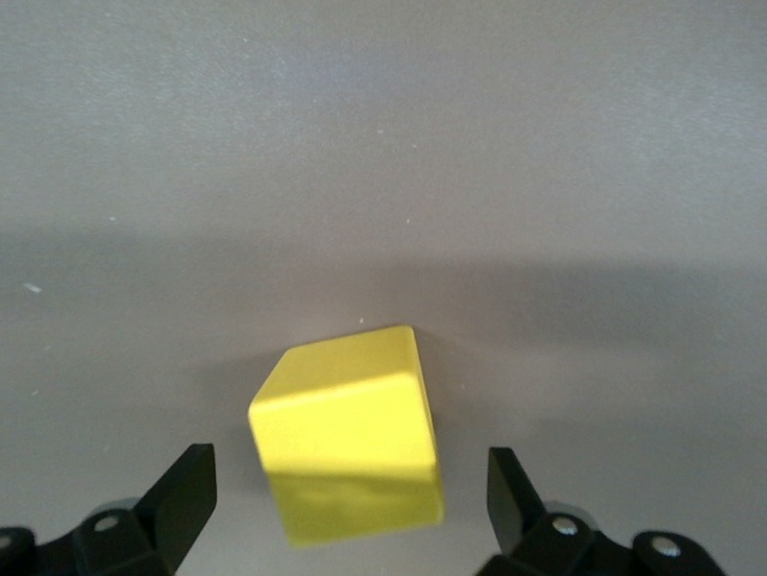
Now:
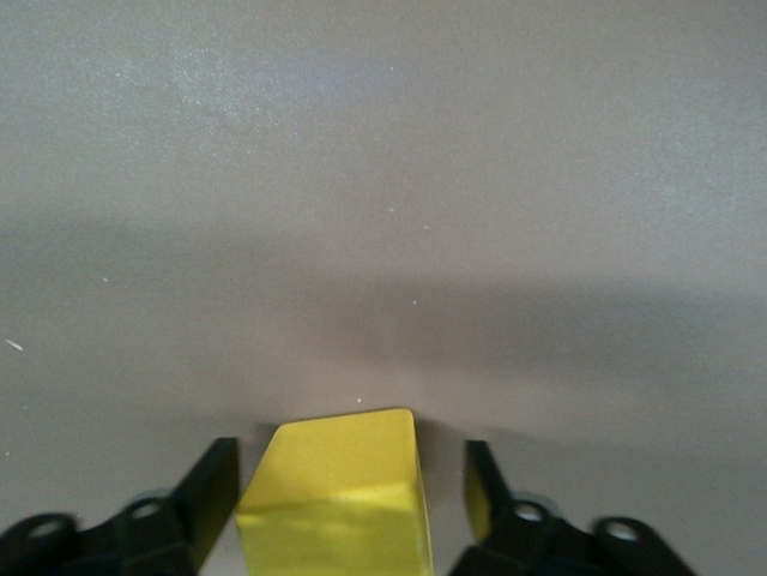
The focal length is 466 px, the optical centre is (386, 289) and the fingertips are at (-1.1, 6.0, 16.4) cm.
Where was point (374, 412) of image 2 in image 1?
[376, 331]
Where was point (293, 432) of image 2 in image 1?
[299, 354]
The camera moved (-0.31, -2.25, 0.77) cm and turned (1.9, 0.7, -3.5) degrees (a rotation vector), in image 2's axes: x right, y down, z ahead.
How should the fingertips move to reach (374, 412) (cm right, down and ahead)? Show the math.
In image 1: (376, 331)
Lens distortion: small
Corrected for the turn = (376, 331) rotated by (-1.9, -0.7, 3.5) degrees = (367, 346)
Shift in y = 346 − 412 = -66 px
Pixels from centre = 346 − 289 = 57 px
Depth = (focal length × move down − pixels from centre × move ahead) / shift = (466 × (-2.25) − 57 × 0.77) / (-66) = (-1048.5 − 43.89) / (-66) = -1092.39 / (-66) = 16.6 cm
Right of the camera = (x − centre x) × depth / focal length = (374 − 386) × 16.6 / 466 = -0.4 cm
Down from the camera = (y − centre y) × depth / focal length = (412 − 289) × 16.6 / 466 = 4.4 cm
Offset = (right, down, depth) − fingertips = (-0.4, 4.4, 16.6) − (-1.1, 6.0, 16.4) = (0.7, -1.6, 0.2) cm
Is that point where the fingertips would close? maybe
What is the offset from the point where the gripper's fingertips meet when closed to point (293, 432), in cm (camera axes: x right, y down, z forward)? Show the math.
In image 1: (299, 354)
Lens distortion: small
Corrected for the turn = (299, 354) rotated by (-1.9, -0.7, 3.5) degrees = (288, 364)
Shift in y = 364 − 432 = -68 px
Pixels from centre = 364 − 289 = 75 px
Depth = (focal length × move down − pixels from centre × move ahead) / shift = (466 × (-2.25) − 75 × 0.77) / (-68) = (-1048.5 − 57.75) / (-68) = -1106.25 / (-68) = 16.3 cm
Right of the camera = (x − centre x) × depth / focal length = (293 − 386) × 16.3 / 466 = -3.3 cm
Down from the camera = (y − centre y) × depth / focal length = (432 − 289) × 16.3 / 466 = 5.0 cm
Offset = (right, down, depth) − fingertips = (-3.3, 5.0, 16.3) − (-1.1, 6.0, 16.4) = (-2.2, -1.0, -0.1) cm
Is that point where the fingertips would close? maybe
